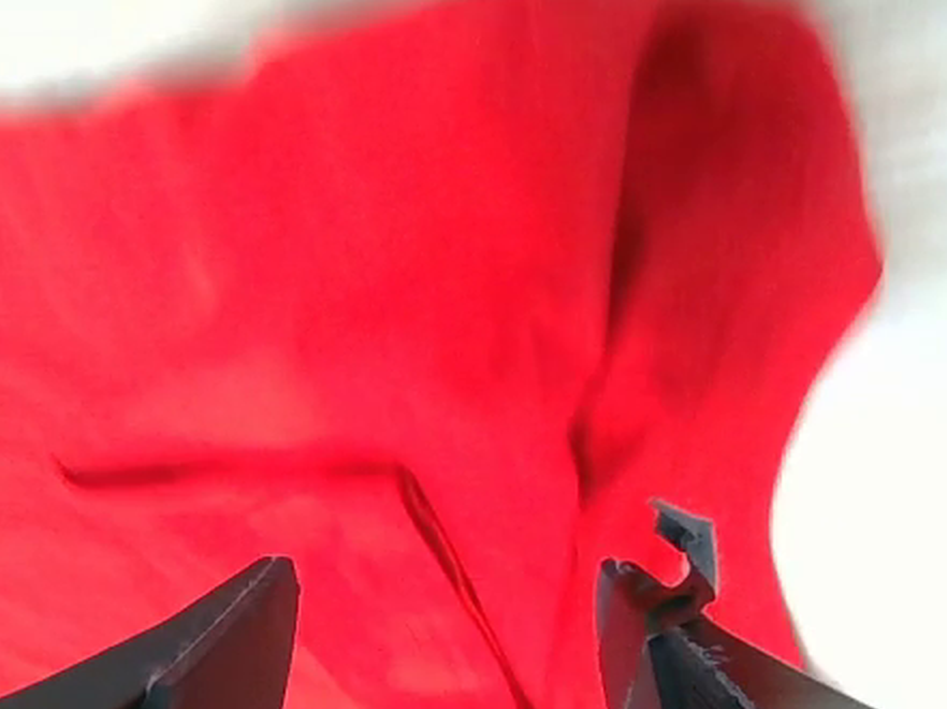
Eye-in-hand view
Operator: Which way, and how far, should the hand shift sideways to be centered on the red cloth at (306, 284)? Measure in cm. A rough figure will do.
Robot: Roughly 4 cm to the left for the red cloth at (306, 284).
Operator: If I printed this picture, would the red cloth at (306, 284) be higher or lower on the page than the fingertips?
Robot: In the picture, the red cloth at (306, 284) appears higher than the fingertips.
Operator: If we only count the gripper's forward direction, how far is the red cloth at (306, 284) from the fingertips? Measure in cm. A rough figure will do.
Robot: That'd be 9 cm.
